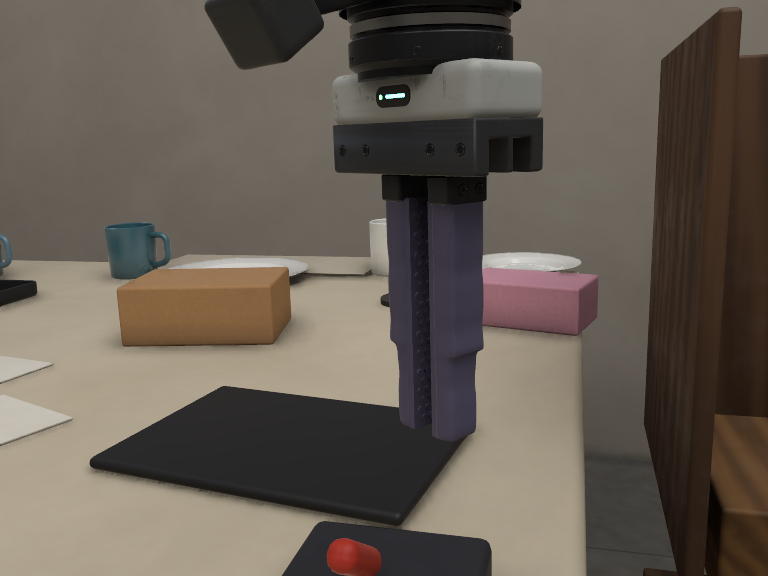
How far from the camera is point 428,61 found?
0.840ft

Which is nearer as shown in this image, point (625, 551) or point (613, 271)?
point (625, 551)

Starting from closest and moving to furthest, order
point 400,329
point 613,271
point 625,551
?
point 400,329 < point 625,551 < point 613,271

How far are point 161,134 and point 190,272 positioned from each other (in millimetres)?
1472

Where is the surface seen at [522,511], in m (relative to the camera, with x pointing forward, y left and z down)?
(0.483, -0.092, 0.148)

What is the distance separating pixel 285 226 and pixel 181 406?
1597 millimetres

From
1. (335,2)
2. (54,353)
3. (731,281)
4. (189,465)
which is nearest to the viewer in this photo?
(335,2)

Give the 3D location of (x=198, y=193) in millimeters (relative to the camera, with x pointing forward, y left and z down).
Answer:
(2309, 587, -299)

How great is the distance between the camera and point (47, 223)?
2474 millimetres

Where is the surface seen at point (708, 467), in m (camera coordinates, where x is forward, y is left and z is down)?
(0.523, -0.233, 0.129)

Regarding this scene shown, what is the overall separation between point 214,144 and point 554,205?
1.05m

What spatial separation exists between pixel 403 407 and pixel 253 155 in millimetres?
2014

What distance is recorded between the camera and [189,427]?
0.61 m

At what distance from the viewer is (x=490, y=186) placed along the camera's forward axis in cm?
207.4

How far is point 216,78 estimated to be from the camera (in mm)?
2215

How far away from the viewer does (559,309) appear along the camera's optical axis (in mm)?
893

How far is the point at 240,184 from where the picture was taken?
2266mm

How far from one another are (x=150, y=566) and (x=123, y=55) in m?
2.16

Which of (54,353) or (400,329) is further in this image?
(54,353)

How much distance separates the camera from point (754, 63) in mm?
774

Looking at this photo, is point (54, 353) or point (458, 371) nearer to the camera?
point (458, 371)

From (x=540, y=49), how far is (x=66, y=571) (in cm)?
184.1

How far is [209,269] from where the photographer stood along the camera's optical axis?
3.258ft
